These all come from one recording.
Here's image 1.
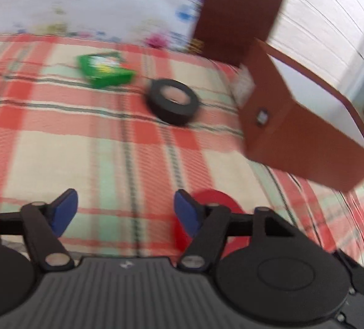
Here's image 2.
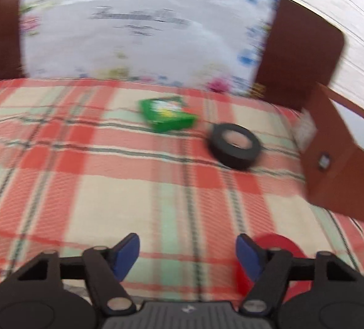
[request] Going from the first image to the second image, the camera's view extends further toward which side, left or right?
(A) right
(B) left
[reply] B
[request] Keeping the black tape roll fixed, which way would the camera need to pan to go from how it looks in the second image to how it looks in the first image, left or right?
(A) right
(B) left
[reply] A
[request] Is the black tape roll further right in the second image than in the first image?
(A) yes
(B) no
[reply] A
